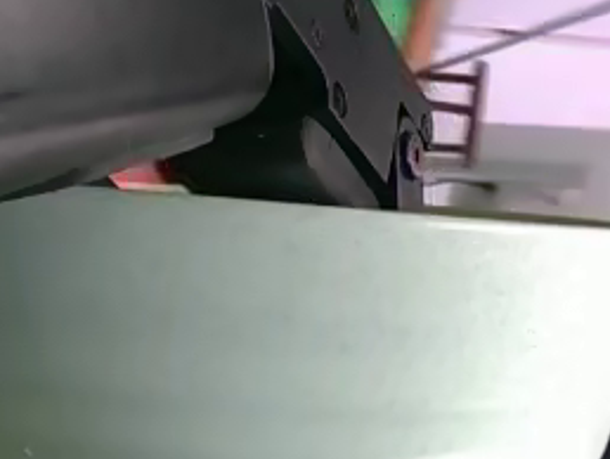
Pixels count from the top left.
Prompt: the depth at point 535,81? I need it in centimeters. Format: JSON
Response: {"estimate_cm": 196}

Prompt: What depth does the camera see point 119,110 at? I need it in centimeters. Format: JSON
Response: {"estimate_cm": 8}

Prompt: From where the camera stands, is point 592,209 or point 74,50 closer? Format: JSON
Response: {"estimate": "point 74,50"}

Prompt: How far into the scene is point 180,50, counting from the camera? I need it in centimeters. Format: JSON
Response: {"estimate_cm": 9}

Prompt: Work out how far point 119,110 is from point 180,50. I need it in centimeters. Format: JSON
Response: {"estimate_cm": 1}

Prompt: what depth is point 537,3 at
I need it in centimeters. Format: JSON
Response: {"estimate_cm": 187}

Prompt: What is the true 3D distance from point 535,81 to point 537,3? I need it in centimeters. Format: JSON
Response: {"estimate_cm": 16}

